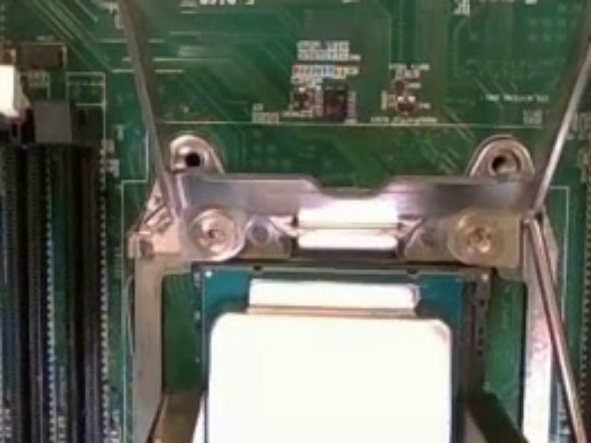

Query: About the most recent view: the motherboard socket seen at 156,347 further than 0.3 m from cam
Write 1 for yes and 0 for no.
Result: 0
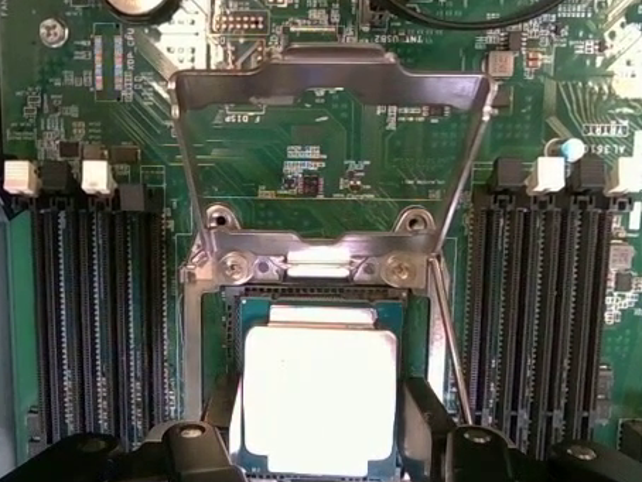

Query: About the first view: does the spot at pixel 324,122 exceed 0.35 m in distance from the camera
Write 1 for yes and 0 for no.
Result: 0
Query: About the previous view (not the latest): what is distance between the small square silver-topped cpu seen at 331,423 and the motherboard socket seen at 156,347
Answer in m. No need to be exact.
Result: I'd say 0.04 m.
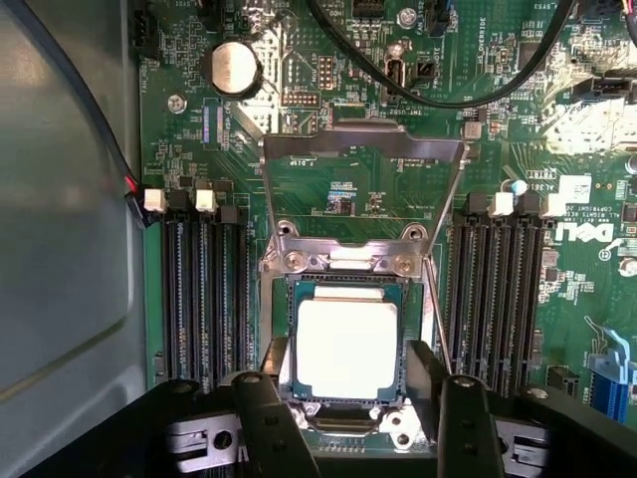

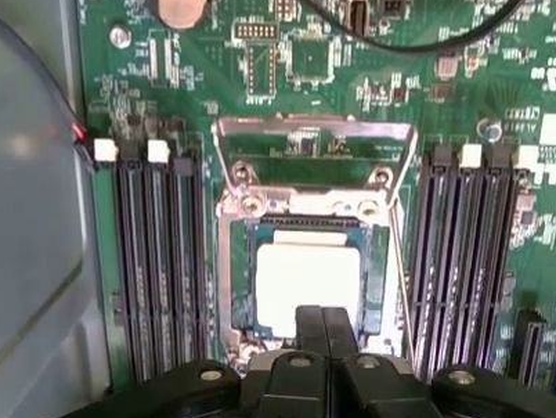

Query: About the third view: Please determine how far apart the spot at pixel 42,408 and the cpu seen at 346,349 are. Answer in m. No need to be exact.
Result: It's about 0.11 m.
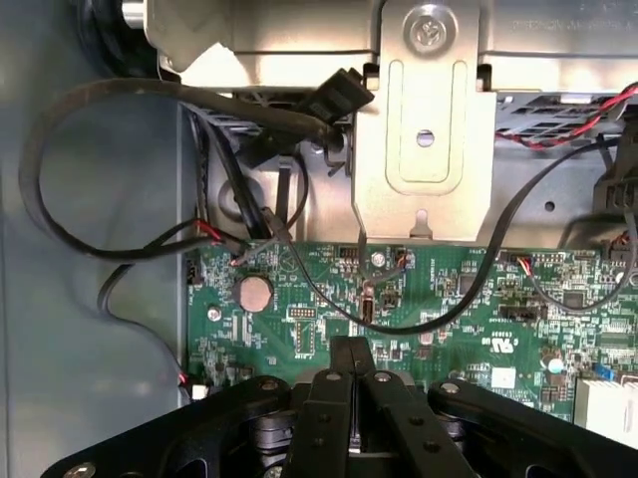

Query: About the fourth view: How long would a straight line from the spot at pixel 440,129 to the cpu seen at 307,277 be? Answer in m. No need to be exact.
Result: 0.08 m
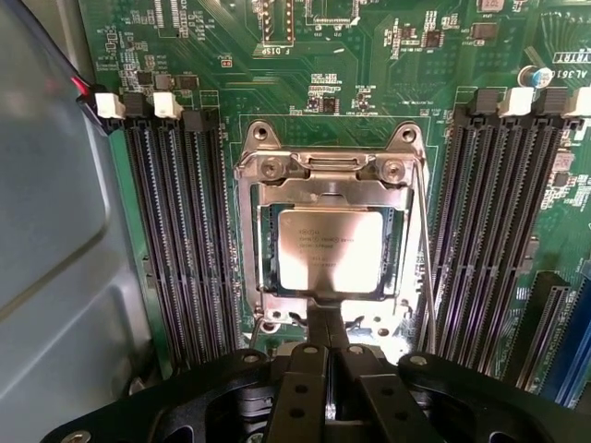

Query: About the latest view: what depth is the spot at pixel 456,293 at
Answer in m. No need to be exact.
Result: 0.16 m from the camera.
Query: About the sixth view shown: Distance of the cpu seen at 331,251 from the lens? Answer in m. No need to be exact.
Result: About 0.15 m.
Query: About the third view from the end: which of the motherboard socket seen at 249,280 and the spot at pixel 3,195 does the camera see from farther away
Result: It would be the motherboard socket seen at 249,280.
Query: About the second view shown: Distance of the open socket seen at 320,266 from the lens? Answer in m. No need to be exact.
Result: I'd say 0.15 m.
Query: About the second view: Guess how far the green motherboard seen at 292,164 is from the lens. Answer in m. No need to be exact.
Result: Roughly 0.16 m.
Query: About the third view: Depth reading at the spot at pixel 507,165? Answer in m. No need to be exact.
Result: About 0.16 m from the camera.
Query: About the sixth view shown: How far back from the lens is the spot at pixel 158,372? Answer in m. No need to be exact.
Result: Depth: 0.20 m.
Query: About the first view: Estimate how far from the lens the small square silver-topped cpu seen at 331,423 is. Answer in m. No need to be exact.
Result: Somewhere near 0.15 m.
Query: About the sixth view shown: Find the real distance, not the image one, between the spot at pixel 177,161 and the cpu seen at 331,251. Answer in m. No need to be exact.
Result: That's roughly 0.07 m.
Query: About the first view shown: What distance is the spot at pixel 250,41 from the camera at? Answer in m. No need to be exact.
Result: Close to 0.16 m.
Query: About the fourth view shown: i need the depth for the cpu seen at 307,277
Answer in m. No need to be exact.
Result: Estimated at 0.23 m.
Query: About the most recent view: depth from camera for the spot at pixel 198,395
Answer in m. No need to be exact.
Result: It's 0.09 m away.
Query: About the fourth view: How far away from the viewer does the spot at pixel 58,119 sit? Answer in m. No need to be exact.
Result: It's 0.20 m away.
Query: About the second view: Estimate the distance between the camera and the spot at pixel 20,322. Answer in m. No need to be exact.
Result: Looks like 0.16 m.
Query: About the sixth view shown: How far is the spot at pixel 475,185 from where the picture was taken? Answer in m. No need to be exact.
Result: The depth is 0.14 m.
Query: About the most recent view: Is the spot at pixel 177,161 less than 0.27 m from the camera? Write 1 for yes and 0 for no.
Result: 1
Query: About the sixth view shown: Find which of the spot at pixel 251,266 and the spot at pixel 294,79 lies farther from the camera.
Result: That would be the spot at pixel 251,266.
